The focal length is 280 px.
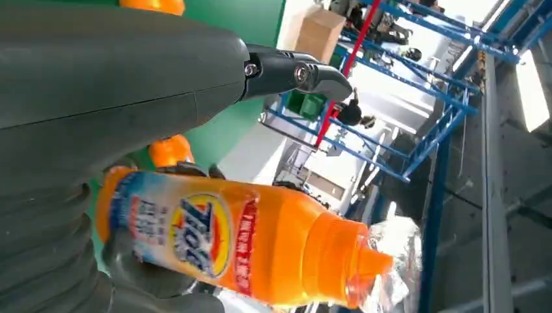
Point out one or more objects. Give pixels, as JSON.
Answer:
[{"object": "bottle", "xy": [247, 242]}]

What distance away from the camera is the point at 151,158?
0.56 m

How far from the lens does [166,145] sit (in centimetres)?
55.2
